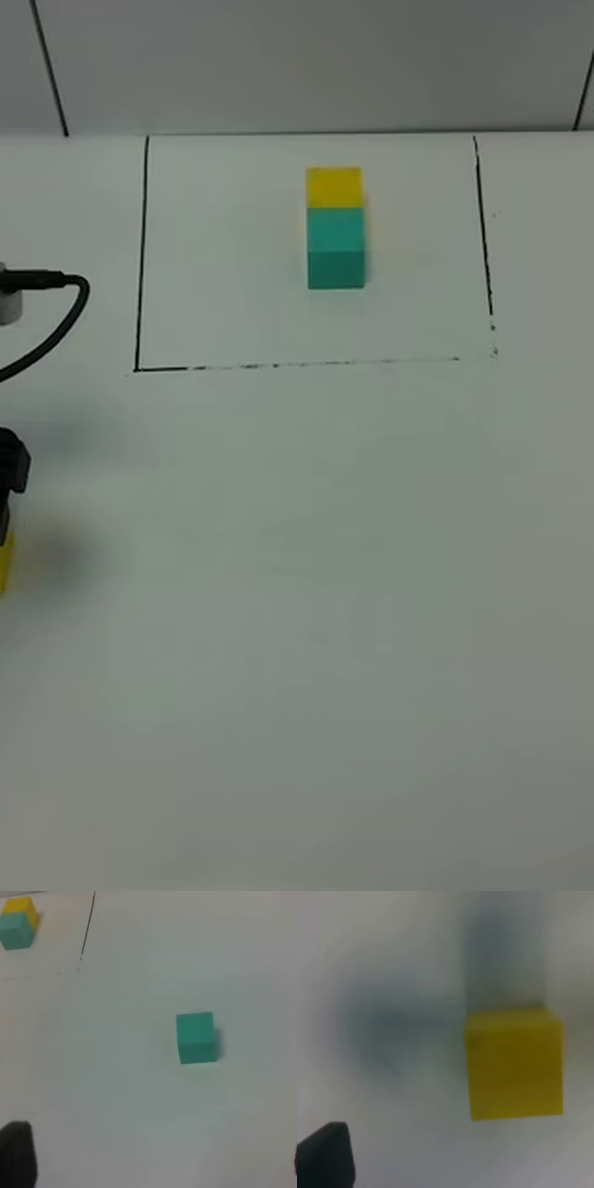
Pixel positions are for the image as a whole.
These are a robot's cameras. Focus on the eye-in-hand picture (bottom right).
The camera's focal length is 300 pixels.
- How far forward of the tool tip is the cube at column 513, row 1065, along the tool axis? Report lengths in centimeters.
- 1.3 cm
